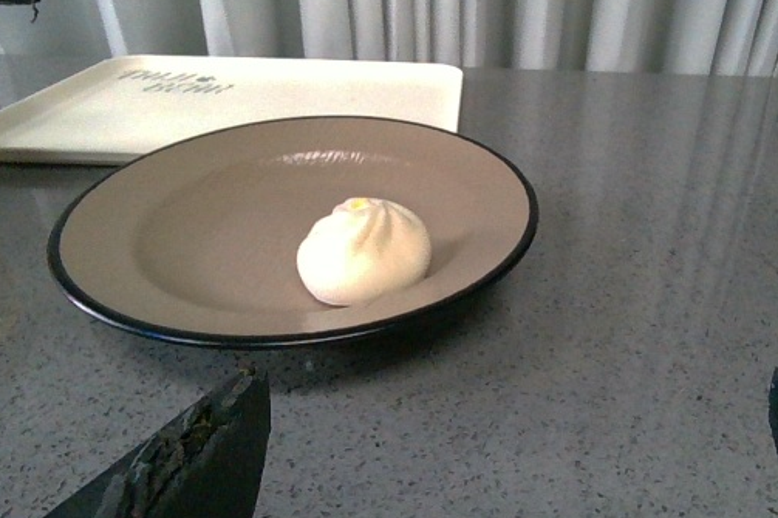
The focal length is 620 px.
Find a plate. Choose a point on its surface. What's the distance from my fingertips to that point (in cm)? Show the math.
Where the fingertips would meet: at (505, 385), depth ≈ 10.0 cm
Plate: at (175, 251), depth ≈ 30.0 cm
Ahead = object depth - fingertip depth = 30.0 - 10.0 = 20.0 cm
Right of the fingertips ≈ -14.6 cm
Down from the fingertips ≈ -2.0 cm
Straight-line distance = sqrt(ahead^2 + right^2 + down^2) = sqrt(20.0^2 + (-14.6)^2 + (-2.0)^2) = 24.8 cm
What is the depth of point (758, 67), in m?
0.719
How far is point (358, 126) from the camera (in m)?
0.384
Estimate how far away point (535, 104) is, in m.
0.607
